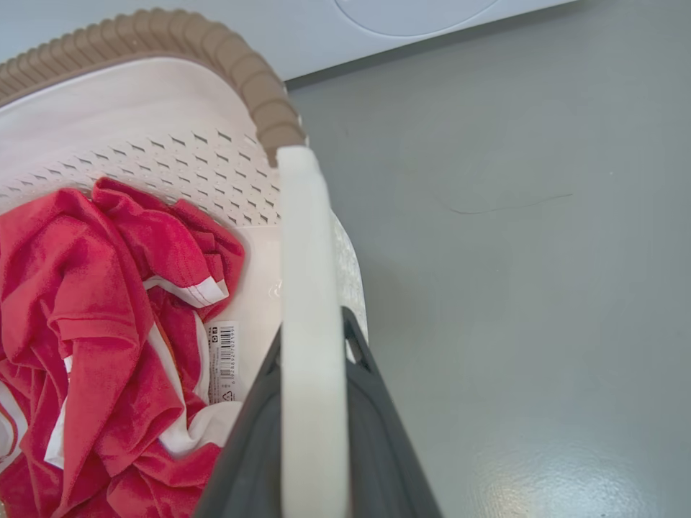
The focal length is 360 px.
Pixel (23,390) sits 0.176 m from the camera.
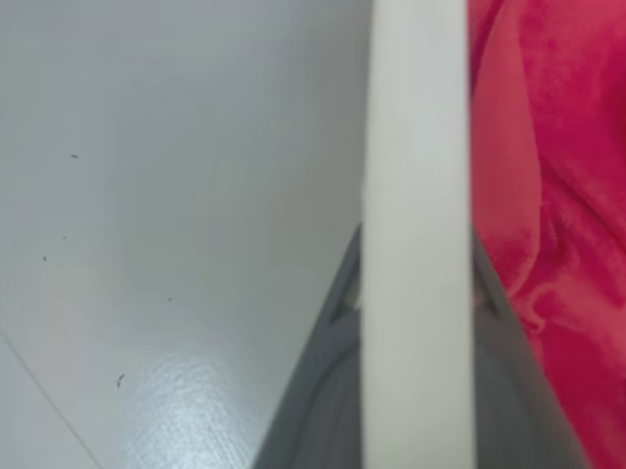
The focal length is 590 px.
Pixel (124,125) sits 0.215 m from the camera.
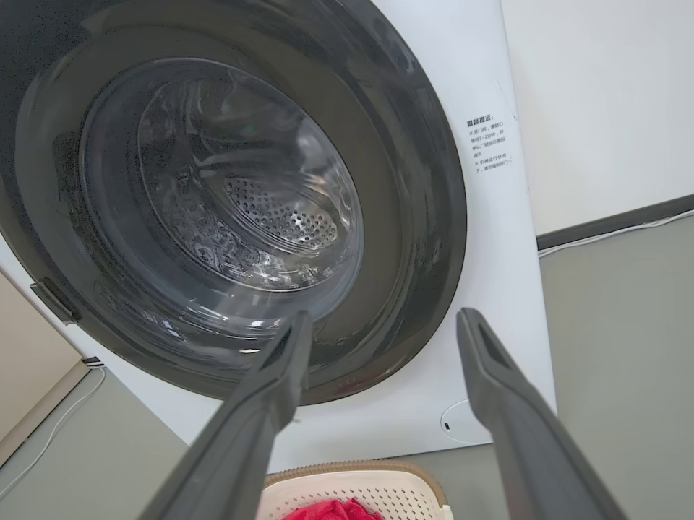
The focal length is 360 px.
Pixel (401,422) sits 0.520 m from the camera.
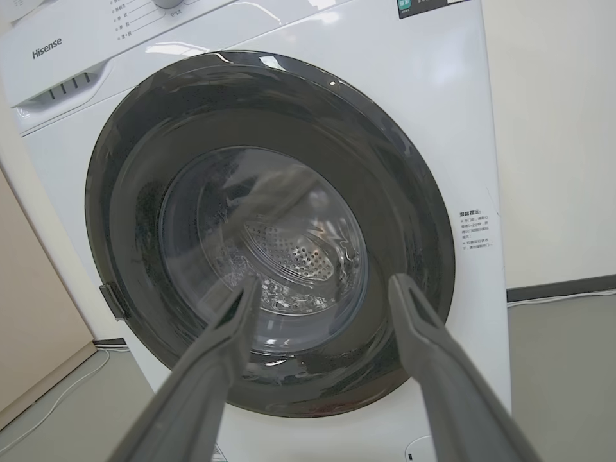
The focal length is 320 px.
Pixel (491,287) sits 0.359 m from the camera.
